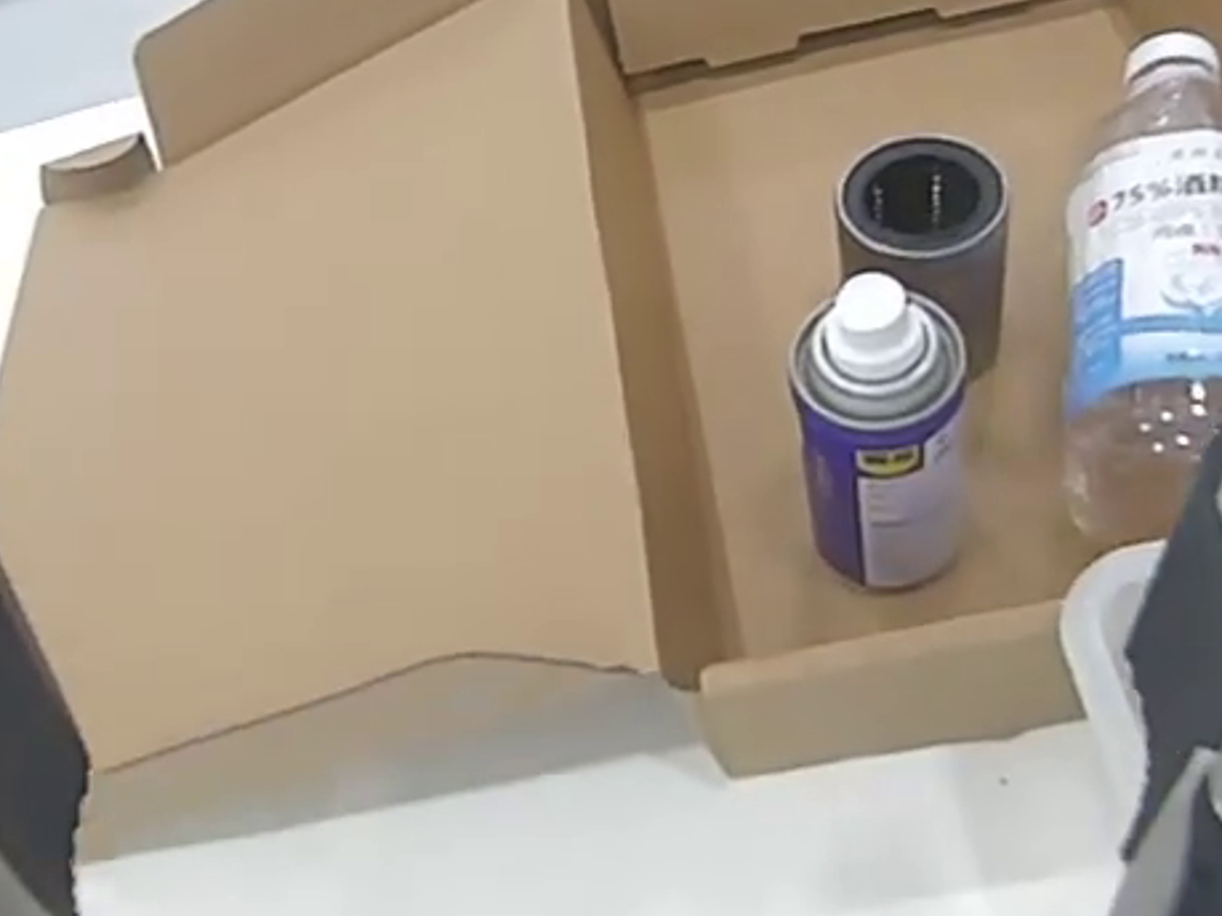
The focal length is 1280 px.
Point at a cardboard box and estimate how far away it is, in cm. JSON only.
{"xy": [387, 419], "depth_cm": 40.7}
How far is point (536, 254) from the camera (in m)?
0.417
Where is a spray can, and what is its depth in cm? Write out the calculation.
Position in the image: (871, 360)
Edge pixels: (802, 430), (959, 430)
Size in pixels = 959 - 802 = 157 px
True size ≈ 3.9 cm
Depth = focal length · true size / size in pixels = 1280 · 3.9 / 157 = 31.8 cm
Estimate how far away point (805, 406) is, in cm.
32.3
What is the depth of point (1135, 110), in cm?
39.2
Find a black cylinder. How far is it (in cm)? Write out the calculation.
Position in the image: (919, 214)
Edge pixels: (840, 249), (1005, 256)
Size in pixels = √((1005 - 840)² + (256 - 249)²) = 165 px
True size ≈ 4.7 cm
Depth = focal length · true size / size in pixels = 1280 · 4.7 / 165 = 36.5 cm
